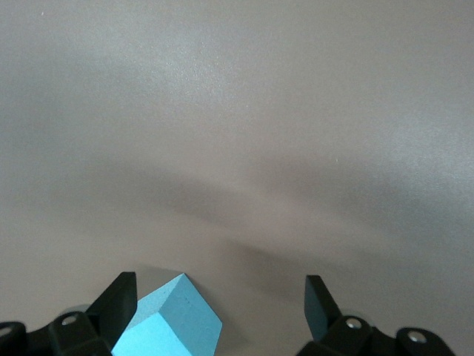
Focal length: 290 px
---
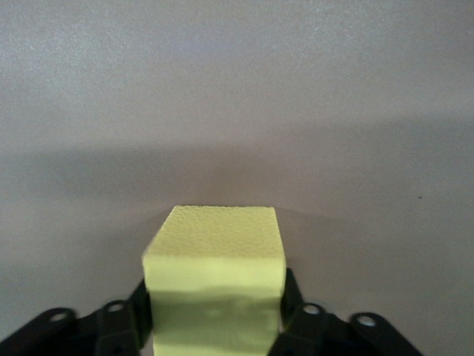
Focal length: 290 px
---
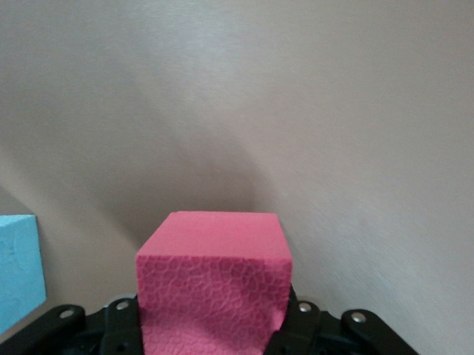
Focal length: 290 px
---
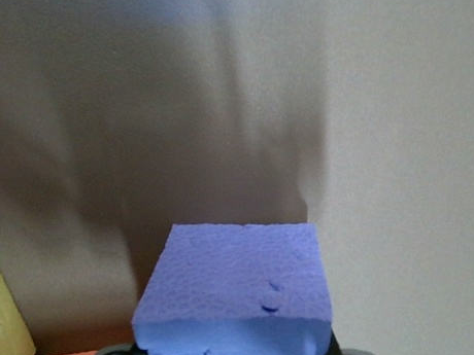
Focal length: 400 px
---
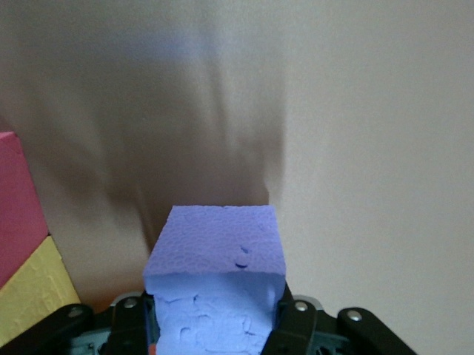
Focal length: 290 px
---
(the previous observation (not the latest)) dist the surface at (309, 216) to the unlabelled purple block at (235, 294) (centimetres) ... 6.2
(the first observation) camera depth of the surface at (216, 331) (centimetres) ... 25.2
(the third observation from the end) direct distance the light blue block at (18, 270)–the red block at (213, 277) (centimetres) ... 14.6
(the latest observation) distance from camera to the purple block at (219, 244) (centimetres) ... 12.7
